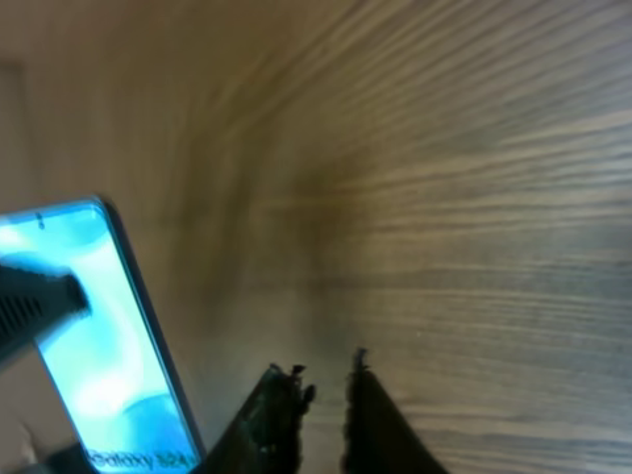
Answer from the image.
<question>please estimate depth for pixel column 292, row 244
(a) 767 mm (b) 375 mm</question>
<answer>(b)</answer>
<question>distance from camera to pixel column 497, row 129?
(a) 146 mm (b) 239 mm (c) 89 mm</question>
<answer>(b)</answer>
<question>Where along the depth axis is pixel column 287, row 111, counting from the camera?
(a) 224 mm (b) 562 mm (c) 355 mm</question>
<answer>(c)</answer>
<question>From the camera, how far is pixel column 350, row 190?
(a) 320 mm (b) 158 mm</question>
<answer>(a)</answer>
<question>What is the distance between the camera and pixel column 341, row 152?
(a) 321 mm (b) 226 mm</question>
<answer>(a)</answer>
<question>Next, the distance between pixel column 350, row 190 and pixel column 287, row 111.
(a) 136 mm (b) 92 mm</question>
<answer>(b)</answer>
